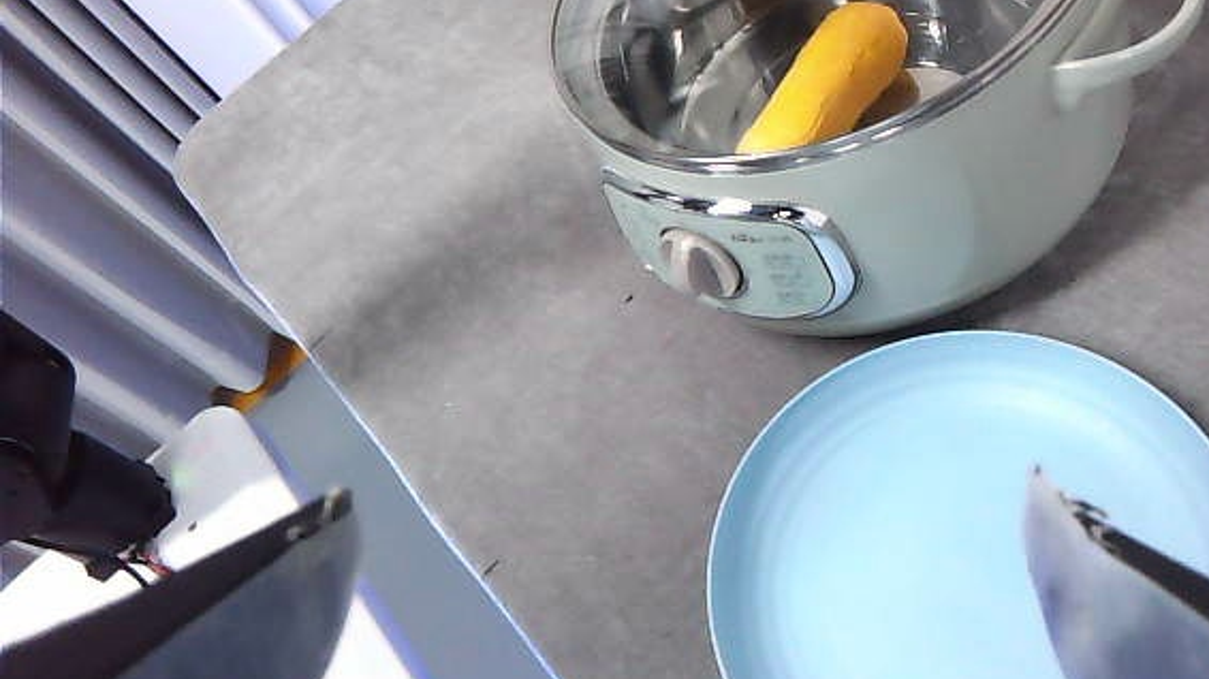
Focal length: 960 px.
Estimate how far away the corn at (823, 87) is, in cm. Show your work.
Real size ≈ 4.0 cm
Endpoints: (793, 62), (859, 117)
Size in pixels = √((859 - 793)² + (117 - 62)²) = 86 px
Distance from the camera = focal length · real size / size in pixels = 960 · 4.0 / 86 = 44.7 cm
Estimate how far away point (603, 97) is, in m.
0.429
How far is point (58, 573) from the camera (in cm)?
56.3
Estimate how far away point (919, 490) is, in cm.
40.4
